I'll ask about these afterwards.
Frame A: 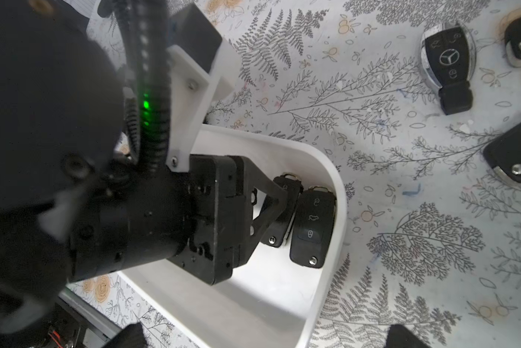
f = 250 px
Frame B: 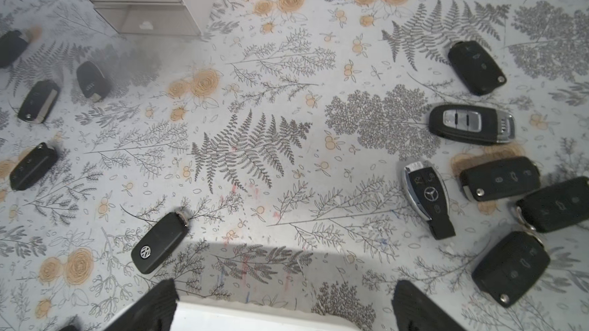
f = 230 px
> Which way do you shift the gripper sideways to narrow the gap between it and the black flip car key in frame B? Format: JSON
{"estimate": "left"}
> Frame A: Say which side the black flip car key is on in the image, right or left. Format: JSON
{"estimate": "right"}
